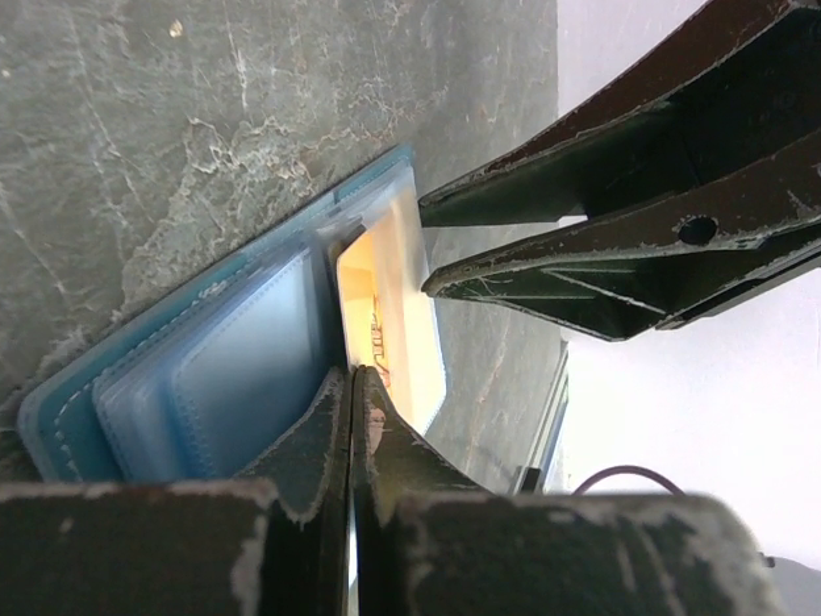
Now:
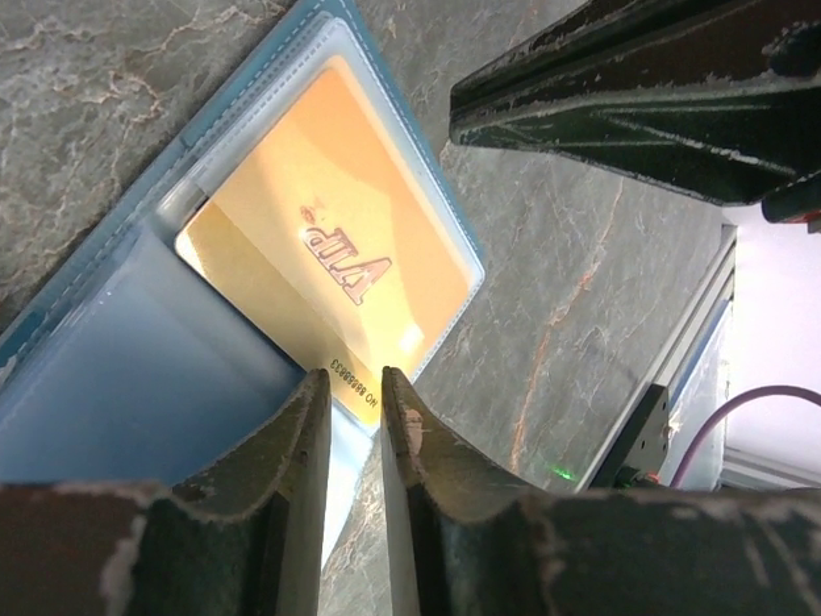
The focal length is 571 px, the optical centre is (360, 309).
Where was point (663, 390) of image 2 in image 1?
[539, 472]
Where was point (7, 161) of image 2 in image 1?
[240, 210]
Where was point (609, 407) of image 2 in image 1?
[508, 483]
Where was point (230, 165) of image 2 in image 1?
[351, 236]
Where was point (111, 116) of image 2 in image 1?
[289, 189]
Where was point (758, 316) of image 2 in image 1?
[587, 417]
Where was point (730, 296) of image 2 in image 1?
[566, 401]
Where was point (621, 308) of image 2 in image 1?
[513, 397]
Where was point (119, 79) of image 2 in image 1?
[295, 164]
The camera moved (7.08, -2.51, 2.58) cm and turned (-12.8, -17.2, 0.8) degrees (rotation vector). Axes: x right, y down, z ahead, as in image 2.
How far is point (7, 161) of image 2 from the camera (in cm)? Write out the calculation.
Match in image 1: (240, 210)
Lens distortion: small
Corrected for the turn = (240, 210) rotated by (12.8, 17.2, -0.8) degrees = (409, 74)
Disparity in x = 409 - 7 = 402 px
Pixels from centre = 409 - 360 = 49 px
Depth = (focal length × move right - pixels from centre × move ahead) / disparity = (571 × 7.08 - 49 × 2.58) / 402 = (4042.68 - 126.42) / 402 = 3916.26 / 402 = 9.7 cm
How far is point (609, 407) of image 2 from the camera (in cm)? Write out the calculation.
Match in image 1: (508, 483)
Lens distortion: small
Corrected for the turn = (508, 483) rotated by (12.8, 17.2, -0.8) degrees = (703, 360)
Disparity in x = 703 - 609 = 94 px
Pixels from centre = 703 - 360 = 343 px
Depth = (focal length × move right - pixels from centre × move ahead) / disparity = (571 × 7.08 - 343 × 2.58) / 94 = (4042.68 - 884.94) / 94 = 3157.74 / 94 = 33.6 cm
